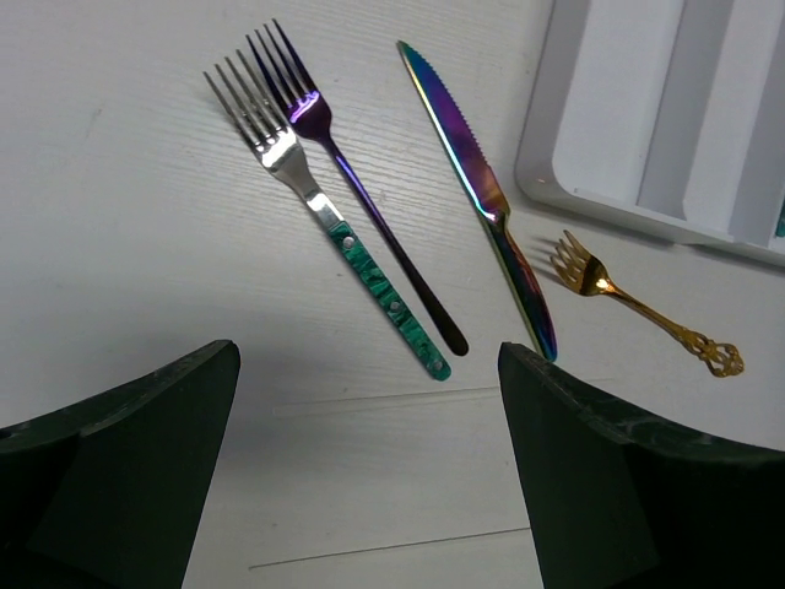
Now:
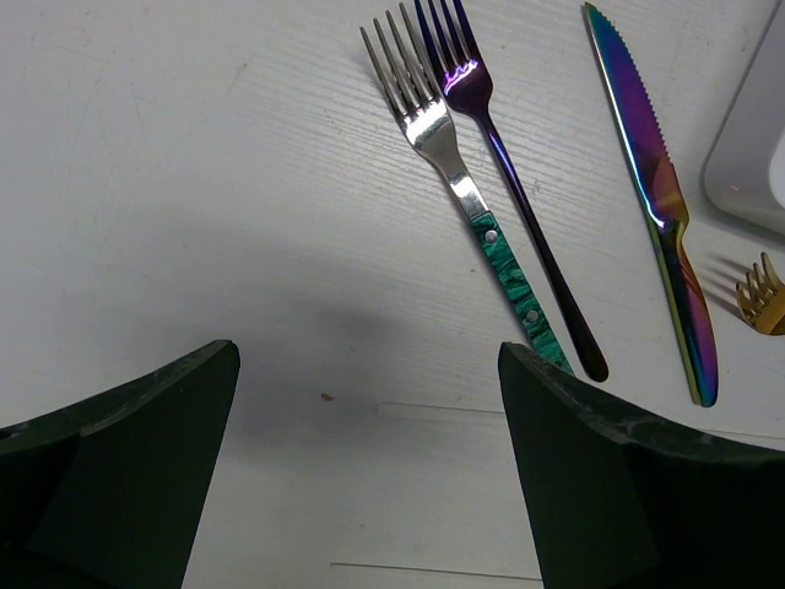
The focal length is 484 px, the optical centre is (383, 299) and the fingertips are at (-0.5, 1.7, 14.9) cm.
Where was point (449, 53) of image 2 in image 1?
[289, 88]
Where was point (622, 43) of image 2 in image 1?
[433, 72]
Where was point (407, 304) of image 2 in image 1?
[285, 312]
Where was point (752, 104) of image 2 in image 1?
[539, 115]
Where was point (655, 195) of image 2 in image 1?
[481, 193]
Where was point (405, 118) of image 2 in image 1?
[258, 147]
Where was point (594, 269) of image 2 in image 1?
[442, 260]
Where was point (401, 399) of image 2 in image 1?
[292, 399]
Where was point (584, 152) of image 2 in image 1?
[418, 163]
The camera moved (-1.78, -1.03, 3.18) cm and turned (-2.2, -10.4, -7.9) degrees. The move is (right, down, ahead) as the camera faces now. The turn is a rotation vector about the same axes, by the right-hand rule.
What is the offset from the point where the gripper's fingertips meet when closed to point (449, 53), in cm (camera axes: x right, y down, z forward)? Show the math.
Match in image 1: (289, 88)
Lens distortion: small
Without the rotation = (289, 88) rotated by (2.2, 10.4, 7.9) degrees = (408, 63)
Shift in x = 408 − 449 = -41 px
Pixels from centre = 408 − 383 = 25 px
Depth = (focal length × move right − pixels from centre × move ahead) ÷ shift = (484 × (-1.78) − 25 × 3.18) ÷ (-41) = (-861.52 − 79.5) ÷ (-41) = -941.02 ÷ (-41) = 23.0 cm
Right of the camera = (x − centre x) × depth ÷ focal length = (449 − 383) × 23.0 ÷ 484 = 3.1 cm
Down from the camera = (y − centre y) × depth ÷ focal length = (53 − 299) × 23.0 ÷ 484 = -11.7 cm
Offset = (right, down, depth) − fingertips = (3.1, -11.7, 23.0) − (-0.5, 1.7, 14.9) = (3.6, -13.4, 8.1) cm
Would closing now pinch that exact spot? no
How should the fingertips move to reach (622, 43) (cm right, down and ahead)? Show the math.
Match in image 1: (433, 72)
Lens distortion: small
Without the rotation = (433, 72) rotated by (2.2, 10.4, 7.9) degrees = (561, 54)
Shift in x = 561 − 622 = -61 px
Pixels from centre = 561 − 383 = 178 px
Depth = (focal length × move right − pixels from centre × move ahead) ÷ shift = (484 × (-1.78) − 178 × 3.18) ÷ (-61) = (-861.52 − 566.04) ÷ (-61) = -1427.56 ÷ (-61) = 23.4 cm
Right of the camera ≈ 11.7 cm
Down from the camera ≈ -12.6 cm
Offset = (right, down, depth) − fingertips = (11.7, -12.6, 23.4) − (-0.5, 1.7, 14.9) = (12.2, -14.3, 8.5) cm
Would closing now pinch that exact spot? no
